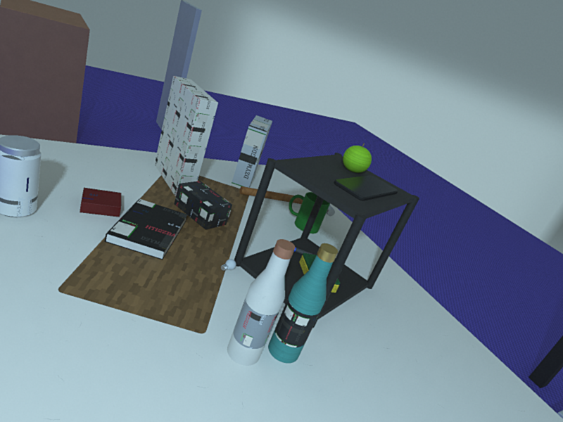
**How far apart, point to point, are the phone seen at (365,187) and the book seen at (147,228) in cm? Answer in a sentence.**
The straight-line distance between the phone seen at (365,187) and the book seen at (147,228) is 48.7 centimetres.

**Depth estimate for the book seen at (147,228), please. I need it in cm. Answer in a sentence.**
In camera coordinates, the book seen at (147,228) has a depth of 92.9 centimetres.

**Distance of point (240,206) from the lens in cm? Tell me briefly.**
In camera coordinates, point (240,206) has a depth of 122.5 centimetres.

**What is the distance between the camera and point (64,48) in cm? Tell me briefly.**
Looking through the camera, point (64,48) is about 250.1 centimetres away.

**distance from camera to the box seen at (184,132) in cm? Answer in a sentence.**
The box seen at (184,132) lies at roughly 110.1 centimetres from the camera.

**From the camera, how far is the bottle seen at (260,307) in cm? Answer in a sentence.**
The z-distance from the camera to the bottle seen at (260,307) is 65.3 centimetres.

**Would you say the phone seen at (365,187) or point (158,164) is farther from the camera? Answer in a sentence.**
Depth comparison of the phone seen at (365,187) and point (158,164): the farther is point (158,164).

